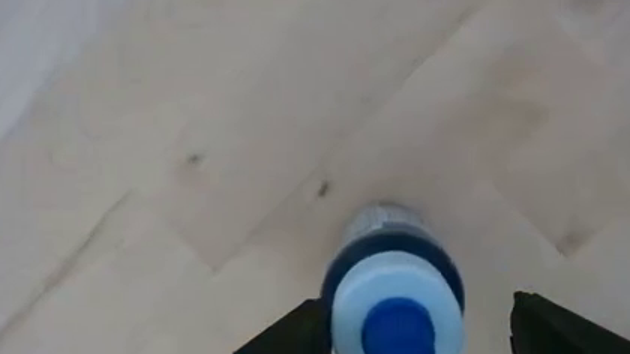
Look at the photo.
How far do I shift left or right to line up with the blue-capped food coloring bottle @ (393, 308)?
left by 0.6 cm
